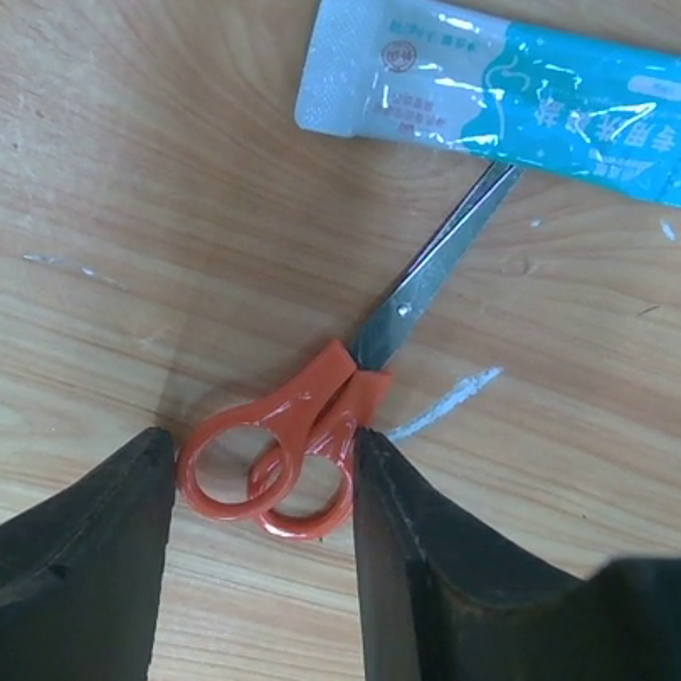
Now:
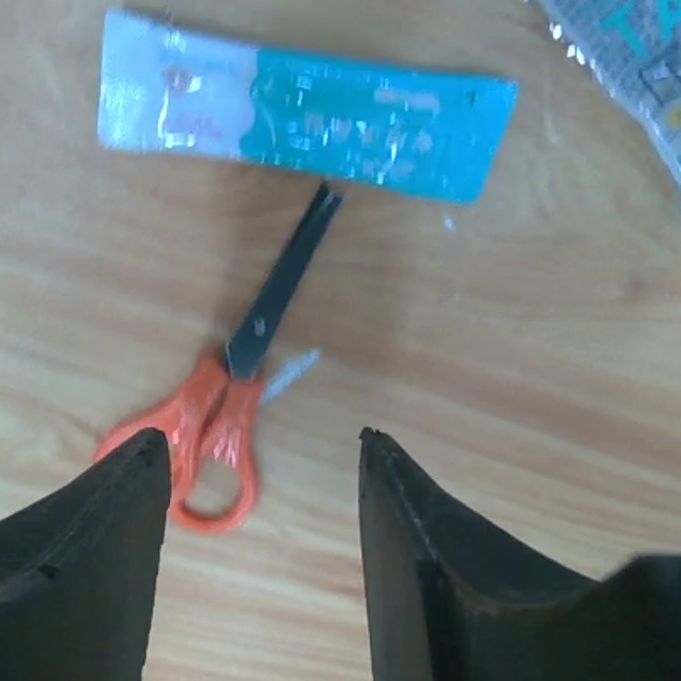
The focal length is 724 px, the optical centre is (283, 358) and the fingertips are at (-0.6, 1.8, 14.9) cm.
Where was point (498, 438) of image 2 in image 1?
[673, 461]
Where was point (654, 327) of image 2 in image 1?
out of view
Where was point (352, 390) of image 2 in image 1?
[529, 411]
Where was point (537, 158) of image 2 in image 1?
out of view
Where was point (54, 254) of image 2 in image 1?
[214, 252]
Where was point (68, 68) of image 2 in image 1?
[268, 35]
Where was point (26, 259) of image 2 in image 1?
[180, 258]
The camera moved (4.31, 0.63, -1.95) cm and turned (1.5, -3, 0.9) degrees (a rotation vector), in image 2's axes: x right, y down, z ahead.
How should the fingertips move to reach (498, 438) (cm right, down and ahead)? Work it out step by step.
Match in image 1: (673, 461)
Lens distortion: small
Without the rotation = (673, 461) rotated by (-1.5, 3, -0.9) degrees = (727, 477)
Disparity in x = 727 - 498 = 229 px
Pixels from centre = 727 - 283 = 444 px
Depth = (focal length * move right - pixels from centre * move ahead) / disparity = (724 * 4.31 - 444 * (-1.95)) / 229 = (3120.44 - (-865.8)) / 229 = 3986.24 / 229 = 17.4 cm
Right of the camera = (x - centre x) * depth / focal length = (498 - 283) * 17.4 / 724 = 5.2 cm
Down from the camera = (y - centre y) * depth / focal length = (438 - 358) * 17.4 / 724 = 1.9 cm
From the fingertips = (right, down, depth) - fingertips = (5.2, 1.9, 17.4) - (-0.6, 1.8, 14.9) = (5.8, 0.1, 2.5) cm
If I closed now, would that point be between the fingertips? no
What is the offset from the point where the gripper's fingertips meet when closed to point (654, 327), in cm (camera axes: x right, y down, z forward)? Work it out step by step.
Match in image 1: out of view, so can't triangulate
Estimated depth ~ 15.7 cm
Right of the camera = (x - centre x) * depth / focal length = (654 - 283) * 15.7 / 724 = 8.0 cm
Down from the camera = (y - centre y) * depth / focal length = (327 - 358) * 15.7 / 724 = -0.7 cm
From the fingertips = (right, down, depth) - fingertips = (8.0, -0.7, 15.7) - (-0.6, 1.8, 14.9) = (8.6, -2.5, 0.8) cm
If I closed now, would that point be between the fingertips? no
